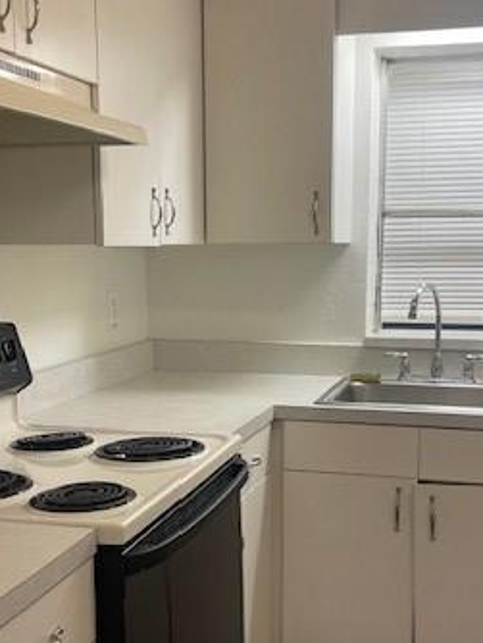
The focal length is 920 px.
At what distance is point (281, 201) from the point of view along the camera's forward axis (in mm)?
2968

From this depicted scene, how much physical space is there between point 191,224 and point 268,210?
25 centimetres

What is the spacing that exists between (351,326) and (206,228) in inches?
23.8

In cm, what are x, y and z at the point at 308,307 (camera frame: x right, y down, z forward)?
(24, -5, 323)

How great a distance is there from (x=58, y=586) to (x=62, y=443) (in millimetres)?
730

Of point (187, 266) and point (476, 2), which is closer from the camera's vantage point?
point (476, 2)

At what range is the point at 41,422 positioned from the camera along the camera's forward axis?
237cm

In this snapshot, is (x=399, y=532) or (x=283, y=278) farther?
(x=283, y=278)

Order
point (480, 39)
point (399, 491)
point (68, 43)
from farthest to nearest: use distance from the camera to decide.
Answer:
point (480, 39) > point (399, 491) > point (68, 43)

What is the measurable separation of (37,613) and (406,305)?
2158 millimetres

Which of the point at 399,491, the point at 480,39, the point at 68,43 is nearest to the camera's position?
the point at 68,43

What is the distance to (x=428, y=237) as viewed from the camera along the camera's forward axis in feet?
10.5

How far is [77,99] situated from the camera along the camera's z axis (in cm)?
218

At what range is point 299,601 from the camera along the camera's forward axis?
104 inches

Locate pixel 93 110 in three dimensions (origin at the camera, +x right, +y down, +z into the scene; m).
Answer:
(-0.35, -0.49, 2.24)

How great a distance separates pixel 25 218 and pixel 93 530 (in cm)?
104

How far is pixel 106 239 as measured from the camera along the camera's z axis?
90.1 inches

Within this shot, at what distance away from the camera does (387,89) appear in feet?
10.4

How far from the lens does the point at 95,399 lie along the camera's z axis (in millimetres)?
2733

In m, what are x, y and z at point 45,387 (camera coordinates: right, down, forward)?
(-0.55, 0.19, 2.57)

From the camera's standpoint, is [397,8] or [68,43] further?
[397,8]

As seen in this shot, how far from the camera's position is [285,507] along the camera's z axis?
2650mm

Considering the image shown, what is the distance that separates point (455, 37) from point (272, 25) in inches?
23.3
